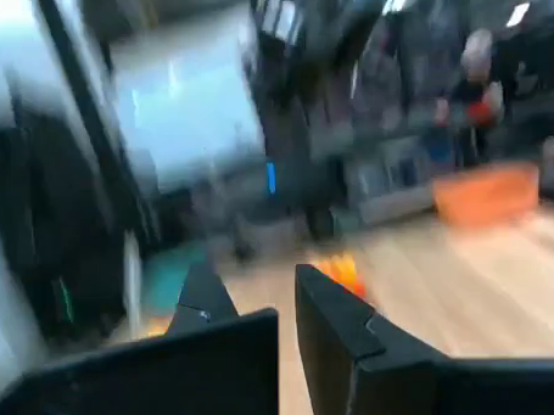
(1) the spot at 334,351 vs the spot at 373,236, which is further away
Reply in plain English.
Solution: That would be the spot at 373,236.
(2) How far apart, point to point, are the spot at 123,105 and the spot at 541,303 in meters? Reply in plain English.
Solution: Straight line: 3.455m.
(3) Say the depth of the spot at 211,128. [meters] Reply in plain English.
Solution: The camera is 3.377m from the spot at 211,128.
(4) How much is the distance from the spot at 141,88 to the spot at 373,236 in meters? Reply in plain English.
Solution: Estimated: 3.060m.
(5) Check whether the distance from the camera to the spot at 141,88 is below 1.7m. Return a boolean.
Solution: false
